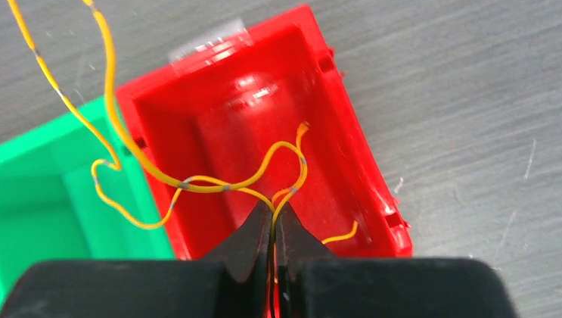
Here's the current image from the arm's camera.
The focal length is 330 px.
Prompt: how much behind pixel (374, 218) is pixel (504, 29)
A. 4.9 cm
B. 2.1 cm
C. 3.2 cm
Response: A. 4.9 cm

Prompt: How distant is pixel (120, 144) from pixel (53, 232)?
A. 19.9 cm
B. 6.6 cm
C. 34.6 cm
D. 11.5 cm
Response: D. 11.5 cm

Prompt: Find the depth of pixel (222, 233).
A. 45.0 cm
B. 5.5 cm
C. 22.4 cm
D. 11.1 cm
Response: C. 22.4 cm

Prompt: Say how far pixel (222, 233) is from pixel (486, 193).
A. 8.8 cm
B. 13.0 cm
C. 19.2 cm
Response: C. 19.2 cm

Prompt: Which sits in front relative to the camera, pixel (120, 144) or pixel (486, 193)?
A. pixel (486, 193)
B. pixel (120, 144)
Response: B. pixel (120, 144)

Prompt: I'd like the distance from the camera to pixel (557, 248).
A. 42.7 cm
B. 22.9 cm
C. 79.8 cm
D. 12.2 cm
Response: B. 22.9 cm

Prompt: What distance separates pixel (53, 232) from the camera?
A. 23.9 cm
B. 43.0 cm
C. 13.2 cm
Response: A. 23.9 cm

